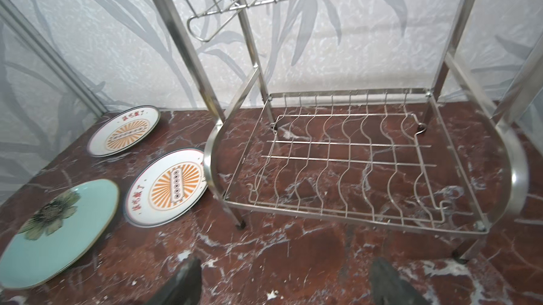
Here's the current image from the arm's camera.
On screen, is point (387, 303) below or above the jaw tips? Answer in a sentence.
Point (387, 303) appears below the jaw tips in the photo.
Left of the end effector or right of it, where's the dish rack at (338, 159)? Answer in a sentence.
To reach the dish rack at (338, 159), the hand has to go right.
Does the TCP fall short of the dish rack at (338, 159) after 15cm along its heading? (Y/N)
Y.
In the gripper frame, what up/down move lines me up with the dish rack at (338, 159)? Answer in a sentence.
The gripper's vertical error to the dish rack at (338, 159), expressed in its own frame, is 10.9cm down.
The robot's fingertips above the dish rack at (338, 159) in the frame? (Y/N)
N.
